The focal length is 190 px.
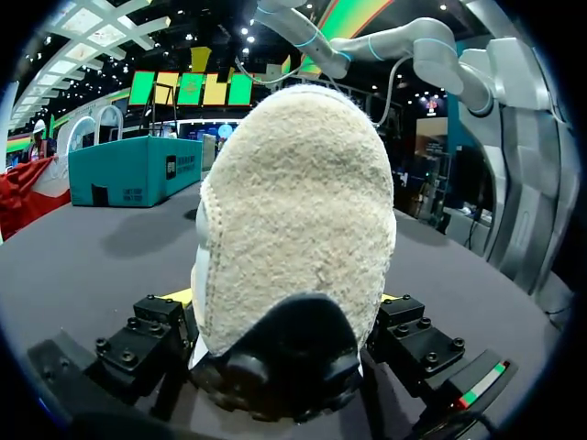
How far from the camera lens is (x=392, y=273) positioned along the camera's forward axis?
0.607ft

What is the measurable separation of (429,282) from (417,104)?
11.643 ft

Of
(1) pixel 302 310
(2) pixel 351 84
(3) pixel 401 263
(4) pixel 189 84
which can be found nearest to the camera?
(1) pixel 302 310

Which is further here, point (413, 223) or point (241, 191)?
point (413, 223)

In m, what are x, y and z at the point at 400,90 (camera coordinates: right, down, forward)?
(1.909, -2.185, 2.322)

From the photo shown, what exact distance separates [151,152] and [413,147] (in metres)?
3.29

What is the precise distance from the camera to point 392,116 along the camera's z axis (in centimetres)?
216.0

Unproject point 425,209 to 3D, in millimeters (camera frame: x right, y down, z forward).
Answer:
(1937, -142, 2234)

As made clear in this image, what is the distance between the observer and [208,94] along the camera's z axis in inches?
173.80

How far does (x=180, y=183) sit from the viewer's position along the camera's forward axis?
457 millimetres

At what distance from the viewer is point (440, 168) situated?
1.71 m

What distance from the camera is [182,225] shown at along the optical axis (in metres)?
0.26

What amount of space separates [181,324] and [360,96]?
109.67 inches

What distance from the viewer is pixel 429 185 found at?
6.857 feet

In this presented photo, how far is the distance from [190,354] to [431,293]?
0.21m

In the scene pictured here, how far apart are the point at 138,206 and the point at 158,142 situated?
136 mm

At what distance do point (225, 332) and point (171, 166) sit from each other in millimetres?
448

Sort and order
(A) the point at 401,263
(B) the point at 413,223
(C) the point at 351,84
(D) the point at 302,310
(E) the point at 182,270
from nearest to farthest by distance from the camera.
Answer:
(D) the point at 302,310, (E) the point at 182,270, (A) the point at 401,263, (B) the point at 413,223, (C) the point at 351,84

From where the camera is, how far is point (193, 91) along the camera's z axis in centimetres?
423.4

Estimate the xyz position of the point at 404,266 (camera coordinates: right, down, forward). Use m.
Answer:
(0.143, 0.057, 0.201)

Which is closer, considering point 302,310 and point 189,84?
point 302,310

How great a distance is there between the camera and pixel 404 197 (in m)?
2.76

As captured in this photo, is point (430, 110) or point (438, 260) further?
point (430, 110)
